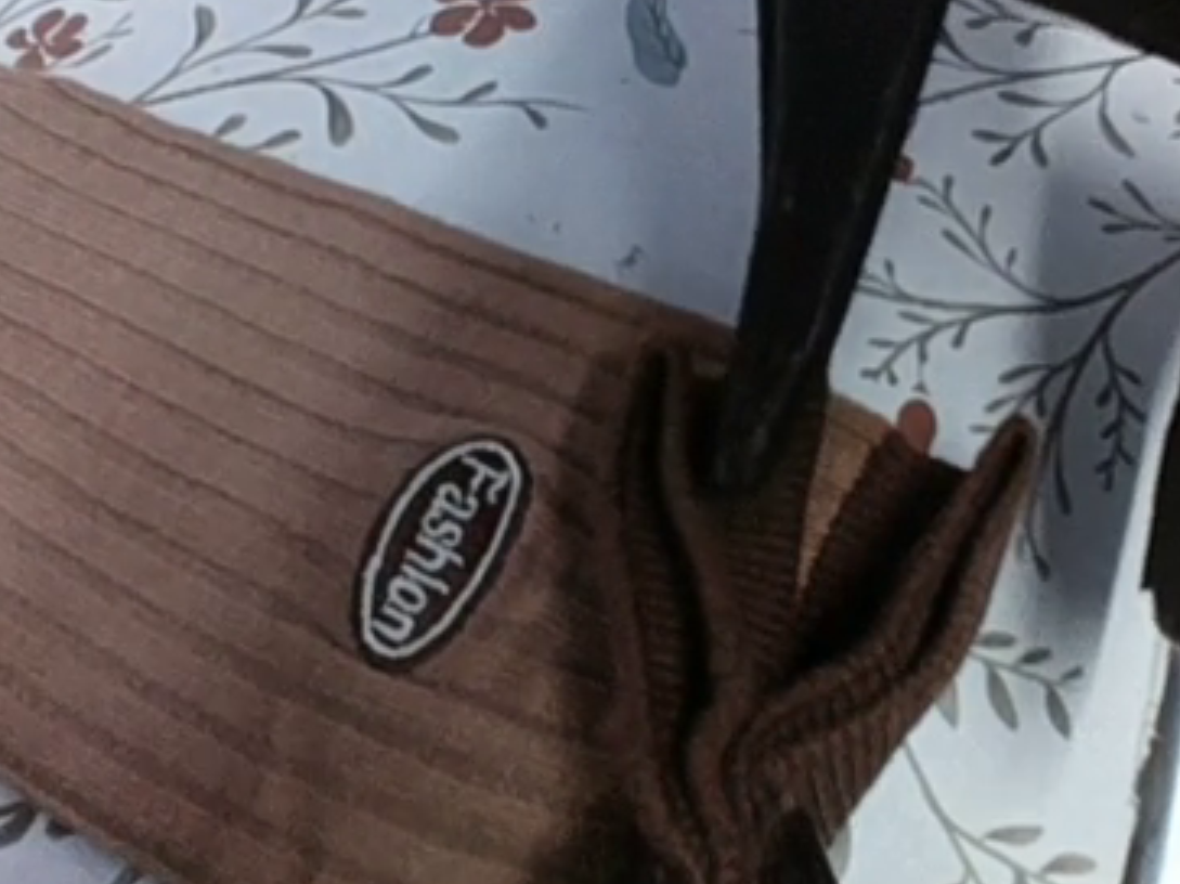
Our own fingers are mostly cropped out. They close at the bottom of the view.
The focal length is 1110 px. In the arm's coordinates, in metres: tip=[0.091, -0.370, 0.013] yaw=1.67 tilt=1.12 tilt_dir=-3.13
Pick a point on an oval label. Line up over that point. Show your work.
Oval label: at (446, 534)
Going straight down, the gripper lands at: (703, 868)
Offset right in the picture ≈ -0.028 m
Offset up in the picture ≈ 0.033 m
Picture right, in the arm's axes = (cos(yaw), sin(yaw)) = (cos(1.67), sin(1.67)) = (-0.099, 0.995)
Picture up, in the arm's axes = (-sin(yaw), cos(yaw)) = (-0.995, -0.099)
Move = offset right × picture right + offset up × picture up = -0.028 × (-0.099, 0.995) + 0.033 × (-0.995, -0.099) = (-0.030, -0.031) m
Target = tip + move = (0.091, -0.370) + (-0.030, -0.031) = (0.061, -0.401) m
Distance to move = √((-0.030)² + (-0.031)²) = 0.043 m
Lined up before moving (within 0.02 m)? 0.043 ≥ 0.02, so no
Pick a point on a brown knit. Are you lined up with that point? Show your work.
Brown knit: at (238, 489)
Going straight down, the gripper lands at: (703, 868)
Offset right in the picture ≈ -0.052 m
Offset up in the picture ≈ 0.035 m
Picture right, in the arm's axes = (cos(yaw), sin(yaw)) = (cos(1.67), sin(1.67)) = (-0.099, 0.995)
Picture up, in the arm's axes = (-sin(yaw), cos(yaw)) = (-0.995, -0.099)
Move = offset right × picture right + offset up × picture up = -0.052 × (-0.099, 0.995) + 0.035 × (-0.995, -0.099) = (-0.030, -0.055) m
Target = tip + move = (0.091, -0.370) + (-0.030, -0.055) = (0.061, -0.425) m
Distance to move = √((-0.030)² + (-0.055)²) = 0.063 m
Lined up (within 0.02 m)? 0.063 ≥ 0.02, so no
